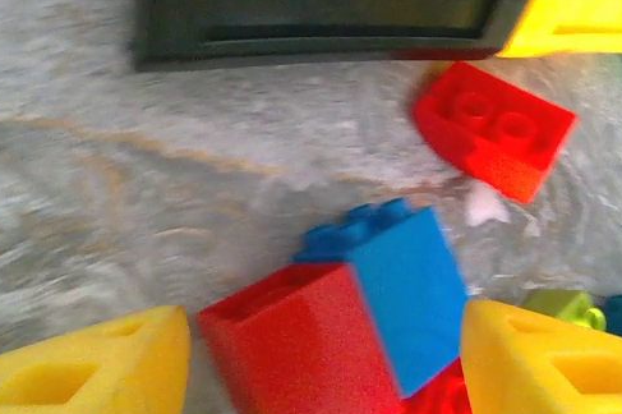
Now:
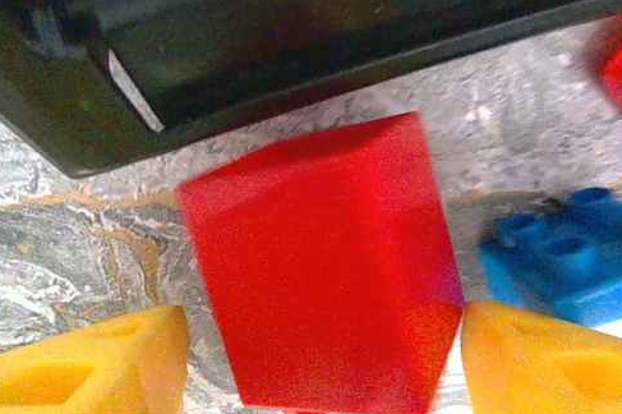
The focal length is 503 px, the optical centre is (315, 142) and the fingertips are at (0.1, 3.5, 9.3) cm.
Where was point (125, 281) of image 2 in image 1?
[90, 199]
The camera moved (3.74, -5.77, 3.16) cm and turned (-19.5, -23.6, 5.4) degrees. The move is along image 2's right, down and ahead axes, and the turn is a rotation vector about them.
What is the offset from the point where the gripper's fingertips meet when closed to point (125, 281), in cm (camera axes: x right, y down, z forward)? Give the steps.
In image 1: (90, 199)
Lens distortion: small
With the camera's turn undone = (90, 199) rotated by (19.5, 23.6, -5.4) degrees = (308, 36)
Shift in y = 36 - 281 = -245 px
Pixels from centre = 36 - 142 = -106 px
Depth = (focal length × move down - pixels from centre × move ahead) / shift = (503 × (-5.77) - (-106) × 3.16) / (-245) = (-2902.31 - (-334.96)) / (-245) = -2567.35 / (-245) = 10.5 cm
Right of the camera = (x - centre x) × depth / focal length = (125 - 315) × 10.5 / 503 = -4.0 cm
Down from the camera = (y - centre y) × depth / focal length = (281 - 142) × 10.5 / 503 = 2.9 cm
From the fingertips = (right, down, depth) - fingertips = (-4.0, 2.9, 10.5) - (0.1, 3.5, 9.3) = (-4.1, -0.6, 1.2) cm
Between the fingers? maybe
